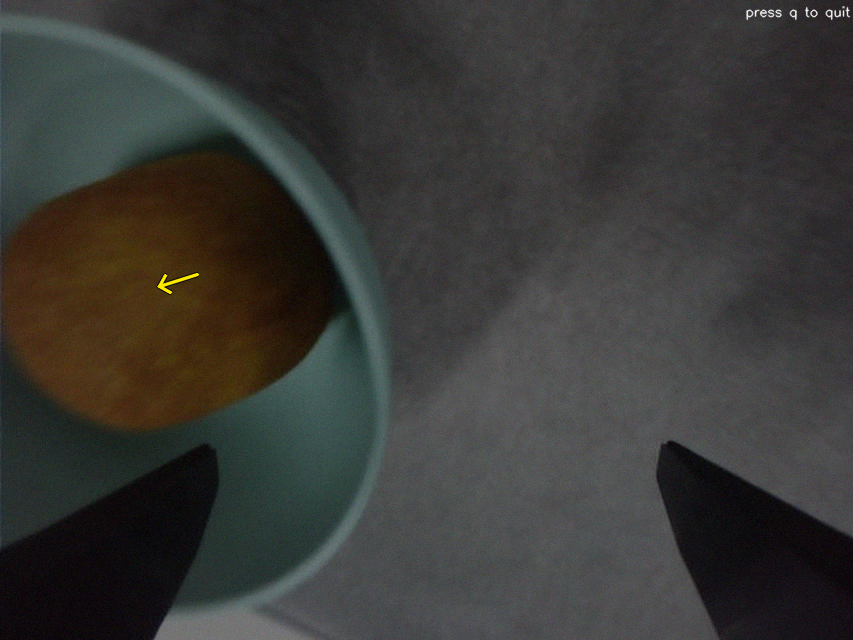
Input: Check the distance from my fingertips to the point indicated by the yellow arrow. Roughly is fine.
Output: Looks like 66 mm.
